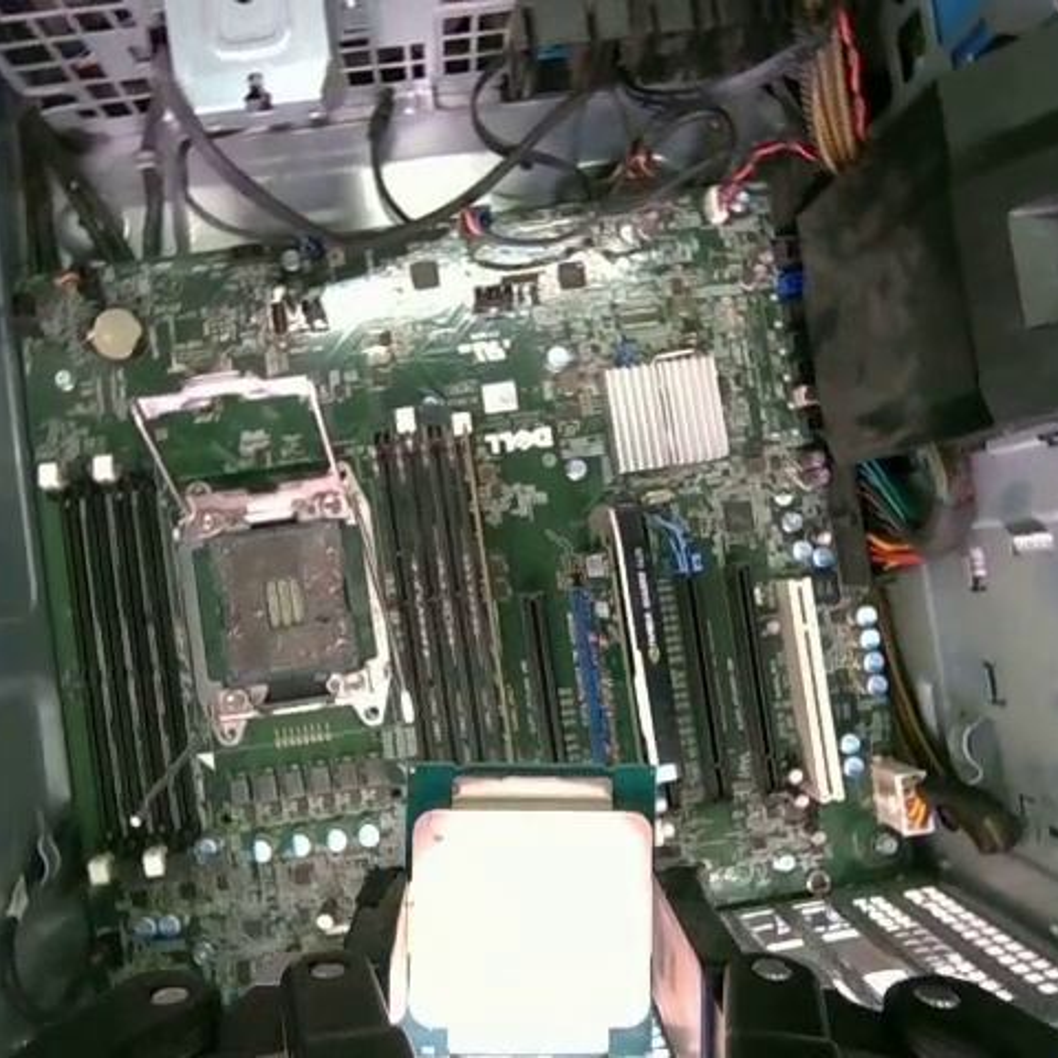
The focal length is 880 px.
### 6.6 centimeters wide hole, the finned silver heatsink at pixel [664, 402] pass or not
yes

### Say the depth of the motherboard at pixel [444, 501]. A rough figure will do.
34 centimeters

### distance from camera to the finned silver heatsink at pixel [664, 402]? A rough figure will do.
34 centimeters

